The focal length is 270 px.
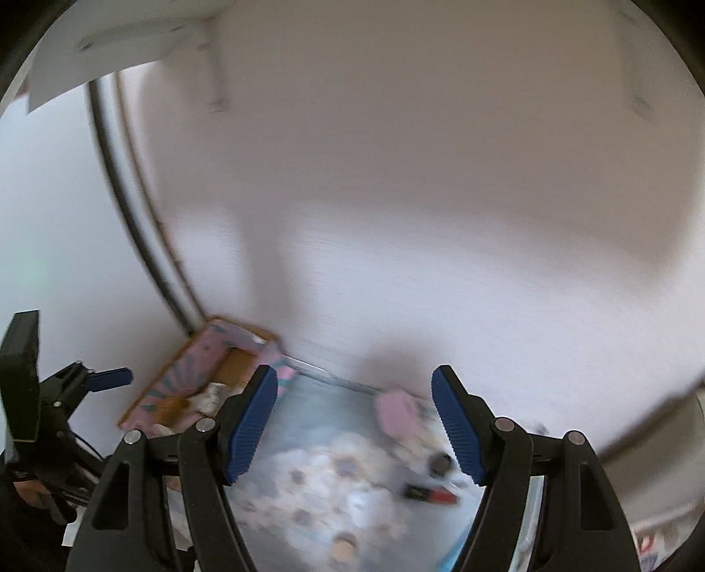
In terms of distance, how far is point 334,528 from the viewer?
11.33 inches

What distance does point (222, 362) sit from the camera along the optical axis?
0.519 metres

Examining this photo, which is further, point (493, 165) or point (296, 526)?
point (296, 526)

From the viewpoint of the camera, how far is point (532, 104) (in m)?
0.112

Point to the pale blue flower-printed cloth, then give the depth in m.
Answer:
(309,484), 0.340 m

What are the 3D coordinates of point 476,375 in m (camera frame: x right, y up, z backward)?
(0.154, -0.096, -0.301)

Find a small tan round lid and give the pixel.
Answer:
[344,548]

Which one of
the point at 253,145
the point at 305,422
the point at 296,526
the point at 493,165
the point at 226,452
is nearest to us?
the point at 226,452

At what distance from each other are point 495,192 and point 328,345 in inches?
12.31

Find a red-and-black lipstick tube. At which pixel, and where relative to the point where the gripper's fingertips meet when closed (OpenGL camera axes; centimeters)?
(430, 493), offset (11.0, -24.1, -17.0)

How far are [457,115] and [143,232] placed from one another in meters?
0.482

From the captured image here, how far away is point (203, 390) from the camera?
0.471 m

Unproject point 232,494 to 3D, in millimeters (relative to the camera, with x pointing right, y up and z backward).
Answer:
(-197, -324, -326)

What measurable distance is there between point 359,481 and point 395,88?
45.7cm

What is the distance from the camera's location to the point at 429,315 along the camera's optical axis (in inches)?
10.79

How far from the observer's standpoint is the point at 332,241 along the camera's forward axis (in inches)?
10.53

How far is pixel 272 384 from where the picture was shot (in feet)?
0.336

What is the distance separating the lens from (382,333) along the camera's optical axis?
1.080 ft

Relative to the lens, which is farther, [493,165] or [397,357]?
[397,357]

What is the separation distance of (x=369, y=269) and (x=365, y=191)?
84 mm
